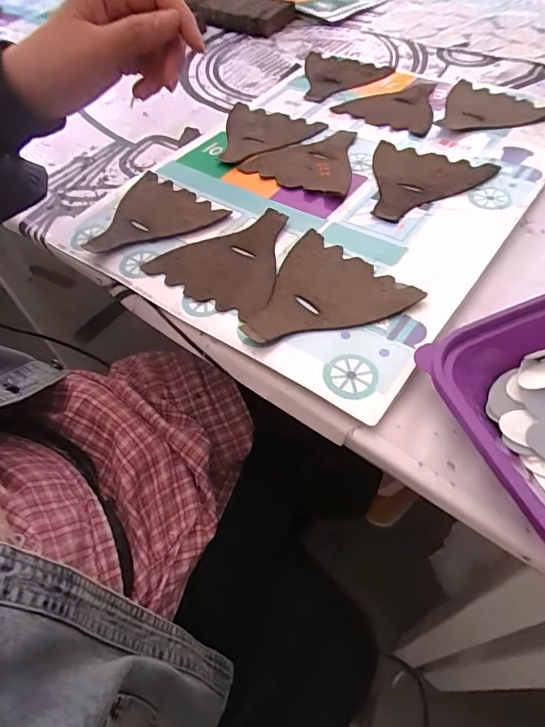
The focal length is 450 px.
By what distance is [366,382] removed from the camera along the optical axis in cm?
33.0

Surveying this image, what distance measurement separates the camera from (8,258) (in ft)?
4.745

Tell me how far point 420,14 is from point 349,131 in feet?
1.281

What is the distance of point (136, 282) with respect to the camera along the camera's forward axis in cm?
41.2

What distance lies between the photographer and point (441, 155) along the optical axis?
0.499 m

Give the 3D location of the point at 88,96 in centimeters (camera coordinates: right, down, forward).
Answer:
(-12.7, -18.5, 31.2)

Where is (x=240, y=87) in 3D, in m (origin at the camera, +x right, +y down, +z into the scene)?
(-0.046, -0.393, 0.644)

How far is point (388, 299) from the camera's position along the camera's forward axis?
368 mm

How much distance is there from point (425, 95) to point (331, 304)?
0.395m

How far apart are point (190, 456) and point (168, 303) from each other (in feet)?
0.480

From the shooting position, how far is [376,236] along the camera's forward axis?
42.7 centimetres

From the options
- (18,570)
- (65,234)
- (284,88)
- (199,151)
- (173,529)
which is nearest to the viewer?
(18,570)

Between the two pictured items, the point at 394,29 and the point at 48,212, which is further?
the point at 394,29

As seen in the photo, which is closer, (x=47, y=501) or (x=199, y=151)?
(x=47, y=501)

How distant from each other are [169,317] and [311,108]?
373 millimetres

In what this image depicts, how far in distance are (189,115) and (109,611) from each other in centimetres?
58.6

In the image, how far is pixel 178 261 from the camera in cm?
42.8

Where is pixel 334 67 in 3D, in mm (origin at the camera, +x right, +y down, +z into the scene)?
(90, -426, 650)

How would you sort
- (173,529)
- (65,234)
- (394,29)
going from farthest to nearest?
(394,29) → (65,234) → (173,529)

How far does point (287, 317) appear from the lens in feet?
1.208

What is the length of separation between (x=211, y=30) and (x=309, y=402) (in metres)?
0.764

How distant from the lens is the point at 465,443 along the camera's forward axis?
0.302m

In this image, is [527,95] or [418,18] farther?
[418,18]
